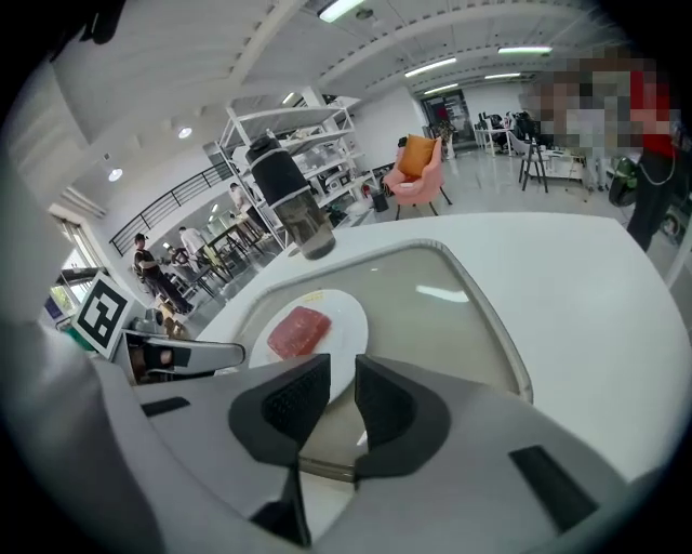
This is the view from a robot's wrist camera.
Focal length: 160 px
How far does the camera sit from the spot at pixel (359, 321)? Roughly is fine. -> Approx. 17 cm
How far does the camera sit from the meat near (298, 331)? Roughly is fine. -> Approx. 17 cm
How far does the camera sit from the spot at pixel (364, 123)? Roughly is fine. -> Approx. 429 cm
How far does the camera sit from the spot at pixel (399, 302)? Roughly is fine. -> Approx. 17 cm
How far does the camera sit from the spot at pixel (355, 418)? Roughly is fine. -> Approx. 10 cm
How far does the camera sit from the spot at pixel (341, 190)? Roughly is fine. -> Approx. 230 cm
